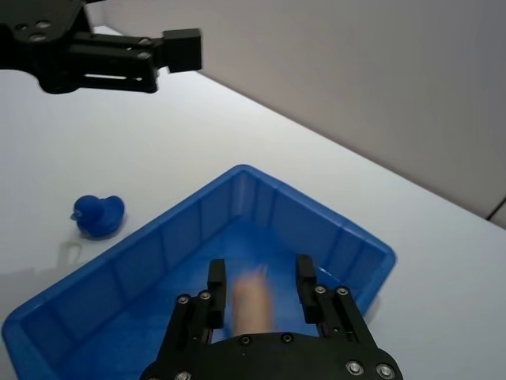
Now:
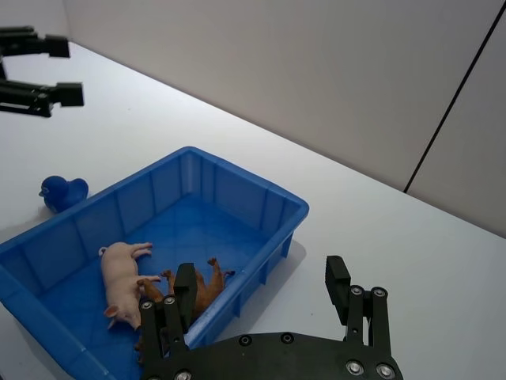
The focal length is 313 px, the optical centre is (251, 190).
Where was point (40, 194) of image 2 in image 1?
[72, 217]
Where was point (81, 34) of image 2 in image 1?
[116, 18]
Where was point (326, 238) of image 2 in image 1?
[401, 281]
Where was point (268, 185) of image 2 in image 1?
[342, 222]
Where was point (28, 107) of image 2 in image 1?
moved
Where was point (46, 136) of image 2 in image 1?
[79, 137]
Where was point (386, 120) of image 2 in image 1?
[477, 135]
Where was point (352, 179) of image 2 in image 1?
[424, 201]
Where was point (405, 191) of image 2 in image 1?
[489, 218]
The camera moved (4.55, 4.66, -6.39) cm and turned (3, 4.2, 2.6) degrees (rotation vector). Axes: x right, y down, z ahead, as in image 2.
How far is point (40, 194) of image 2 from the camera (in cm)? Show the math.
Same point in image 1: (72, 217)
Lens distortion: small
Corrected for the turn = (72, 217) rotated by (-3, -4.2, -2.6) degrees = (41, 244)
Parallax in y = 244 - 194 = 50 px
Pixels from centre = 244 - 190 = 54 px
Depth = (focal length × move down - pixels from centre × move ahead) / parallax = (313 × 4.66 - 54 × (-6.39)) / 50 = (1458.58 - (-345.06)) / 50 = 1803.64 / 50 = 36.1 cm
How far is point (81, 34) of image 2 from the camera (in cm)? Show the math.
Same point in image 1: (116, 18)
Lens distortion: small
Corrected for the turn = (116, 18) rotated by (-3, -4.2, -2.6) degrees = (84, 40)
Parallax in y = 40 - 34 = 6 px, too small to triangulate
Depth by eye ≈ 87.7 cm
